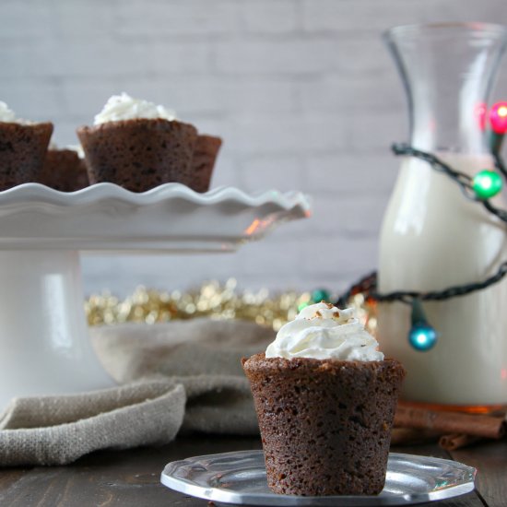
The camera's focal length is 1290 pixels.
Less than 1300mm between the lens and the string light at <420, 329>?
yes
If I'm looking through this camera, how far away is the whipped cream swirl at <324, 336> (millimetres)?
505
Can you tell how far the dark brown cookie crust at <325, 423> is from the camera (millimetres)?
496
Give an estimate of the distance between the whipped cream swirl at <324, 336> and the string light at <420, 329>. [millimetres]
145
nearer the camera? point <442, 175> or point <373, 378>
point <373, 378>
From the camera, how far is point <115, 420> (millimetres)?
588
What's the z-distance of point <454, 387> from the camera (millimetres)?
642
